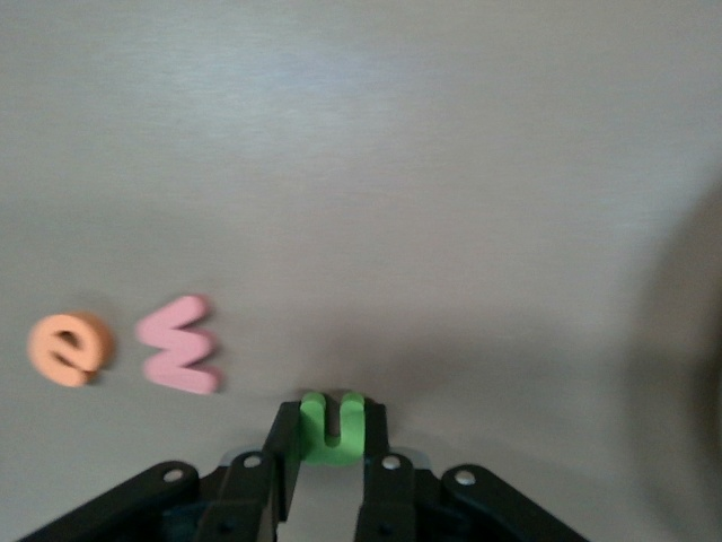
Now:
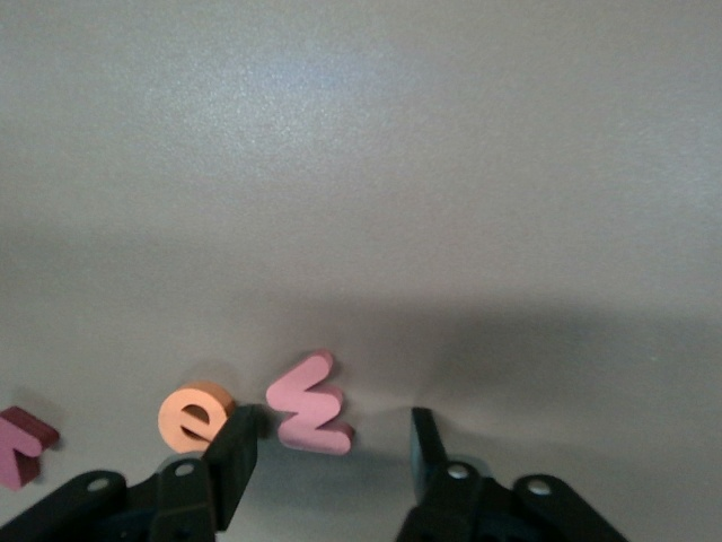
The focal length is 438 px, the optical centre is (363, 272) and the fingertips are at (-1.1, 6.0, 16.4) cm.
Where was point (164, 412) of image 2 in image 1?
[35, 335]
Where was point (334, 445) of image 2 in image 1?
[197, 384]
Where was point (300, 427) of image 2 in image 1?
[165, 363]
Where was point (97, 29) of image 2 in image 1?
out of view
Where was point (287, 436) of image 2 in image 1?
[150, 370]
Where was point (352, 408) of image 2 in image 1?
[223, 352]
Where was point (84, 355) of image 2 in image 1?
out of view
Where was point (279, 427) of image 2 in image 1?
[144, 360]
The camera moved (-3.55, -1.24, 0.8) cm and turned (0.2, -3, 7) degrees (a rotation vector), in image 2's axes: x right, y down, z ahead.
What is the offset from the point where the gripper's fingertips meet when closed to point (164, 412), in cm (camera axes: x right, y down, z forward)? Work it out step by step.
In image 1: (35, 335)
Lens distortion: small
Without the rotation = (35, 335) rotated by (-0.2, 3, -7) degrees = (79, 371)
Shift in x = 79 - 164 = -85 px
Pixels from centre = 79 - 363 = -284 px
Depth = (focal length * move right - pixels from centre * move ahead) / shift = (438 * (-3.55) - (-284) * 0.8) / (-85) = (-1554.9 - (-227.2)) / (-85) = -1327.7 / (-85) = 15.6 cm
Right of the camera = (x - centre x) * depth / focal length = (164 - 363) * 15.6 / 438 = -7.1 cm
Down from the camera = (y - centre y) * depth / focal length = (412 - 272) * 15.6 / 438 = 5.0 cm
Offset = (right, down, depth) - fingertips = (-7.1, 5.0, 15.6) - (-1.1, 6.0, 16.4) = (-6.0, -1.0, -0.8) cm
Between the fingers? no
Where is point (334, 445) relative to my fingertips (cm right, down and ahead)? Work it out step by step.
In image 1: (197, 384)
Lens distortion: small
Without the rotation = (197, 384) rotated by (-0.2, 3, -7) degrees = (237, 401)
Shift in x = 237 - 334 = -97 px
Pixels from centre = 237 - 363 = -126 px
Depth = (focal length * move right - pixels from centre * move ahead) / shift = (438 * (-3.55) - (-126) * 0.8) / (-97) = (-1554.9 - (-100.8)) / (-97) = -1454.1 / (-97) = 15.0 cm
Right of the camera = (x - centre x) * depth / focal length = (334 - 363) * 15.0 / 438 = -1.0 cm
Down from the camera = (y - centre y) * depth / focal length = (445 - 272) * 15.0 / 438 = 5.9 cm
Offset = (right, down, depth) - fingertips = (-1.0, 5.9, 15.0) - (-1.1, 6.0, 16.4) = (0.1, -0.1, -1.4) cm
Between the fingers? yes
